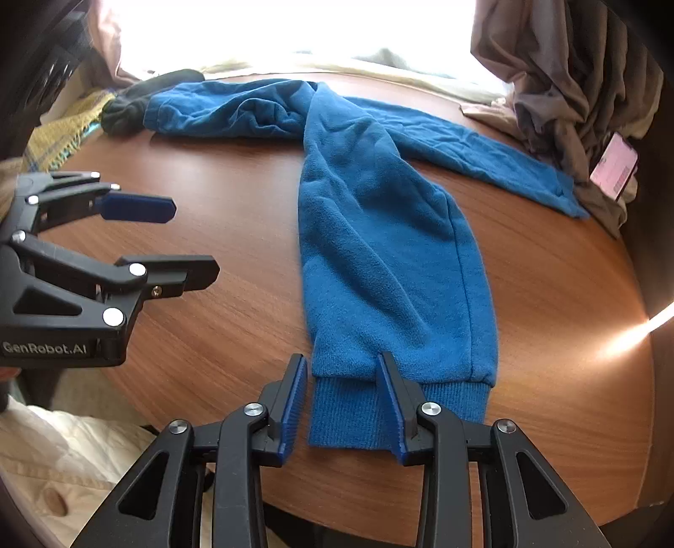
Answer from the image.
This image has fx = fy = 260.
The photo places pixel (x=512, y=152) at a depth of 27.6 cm.
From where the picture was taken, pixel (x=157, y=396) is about 11.5 cm away.
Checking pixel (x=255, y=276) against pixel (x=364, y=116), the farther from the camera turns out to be pixel (x=364, y=116).
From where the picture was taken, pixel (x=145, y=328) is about 13.5 cm away.
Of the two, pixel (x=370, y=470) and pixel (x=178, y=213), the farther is pixel (x=178, y=213).
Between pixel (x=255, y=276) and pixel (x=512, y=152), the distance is 37.7 cm.
